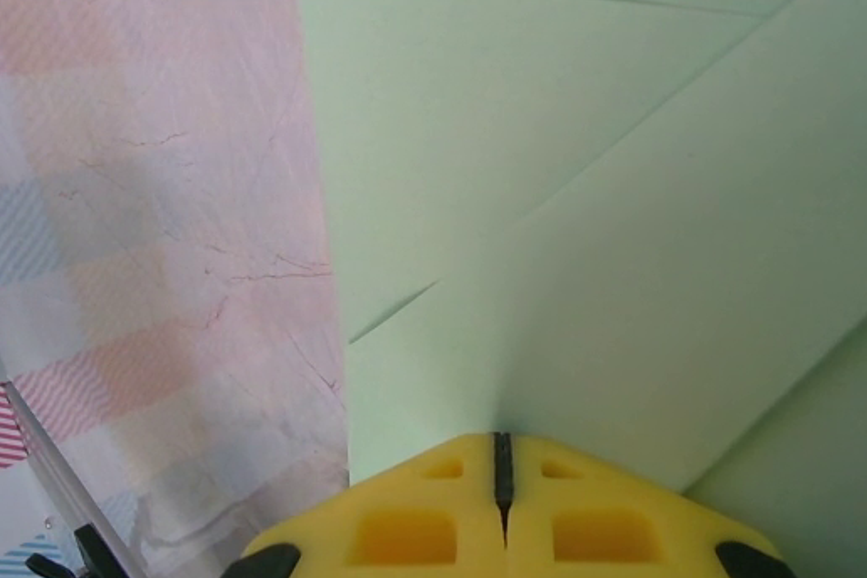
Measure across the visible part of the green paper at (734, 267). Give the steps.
Physical size ≈ 2.7 cm
Endpoints: (630, 134), (812, 367)
Size in the image = sqrt((812 - 630)^2 + (367 - 134)^2) = 296 px
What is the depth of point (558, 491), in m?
0.072
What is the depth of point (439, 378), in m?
0.100
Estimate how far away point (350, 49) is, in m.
0.092
